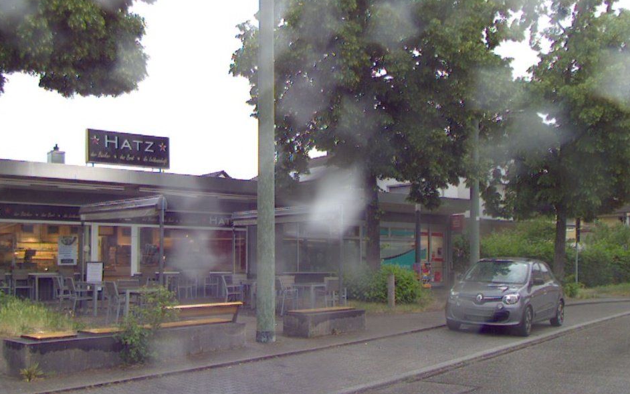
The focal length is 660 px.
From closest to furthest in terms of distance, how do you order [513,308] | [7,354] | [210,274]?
[7,354] → [513,308] → [210,274]

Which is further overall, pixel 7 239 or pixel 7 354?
pixel 7 239

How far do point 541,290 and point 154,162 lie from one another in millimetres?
11929

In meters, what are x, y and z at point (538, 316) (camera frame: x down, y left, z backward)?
(2.77, -5.26, -16.45)

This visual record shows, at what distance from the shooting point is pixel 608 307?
19.9 m

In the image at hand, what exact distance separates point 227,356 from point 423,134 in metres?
11.3

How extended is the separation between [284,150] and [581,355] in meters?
11.2

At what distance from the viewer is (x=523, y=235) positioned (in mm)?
36776

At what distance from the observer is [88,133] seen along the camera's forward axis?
63.7 ft

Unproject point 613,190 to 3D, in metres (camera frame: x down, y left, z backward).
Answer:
(-0.18, -12.73, -30.67)

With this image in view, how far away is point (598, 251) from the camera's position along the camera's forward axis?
3710 cm

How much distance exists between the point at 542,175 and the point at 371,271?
908cm

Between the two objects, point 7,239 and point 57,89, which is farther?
point 7,239

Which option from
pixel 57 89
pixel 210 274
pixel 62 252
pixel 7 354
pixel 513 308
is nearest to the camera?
pixel 7 354

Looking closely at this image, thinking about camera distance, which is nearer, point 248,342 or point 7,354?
point 7,354

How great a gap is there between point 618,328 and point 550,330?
1.32 m

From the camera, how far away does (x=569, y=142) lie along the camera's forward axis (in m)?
25.6

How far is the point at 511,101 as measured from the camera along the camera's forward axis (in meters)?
24.5

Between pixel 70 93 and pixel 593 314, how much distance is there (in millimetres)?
14424

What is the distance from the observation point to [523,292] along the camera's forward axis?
1403 cm

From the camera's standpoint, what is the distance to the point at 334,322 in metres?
13.0

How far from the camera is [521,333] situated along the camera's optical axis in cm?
1365

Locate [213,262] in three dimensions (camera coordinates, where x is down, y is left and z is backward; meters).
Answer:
(2.50, 4.06, -25.67)
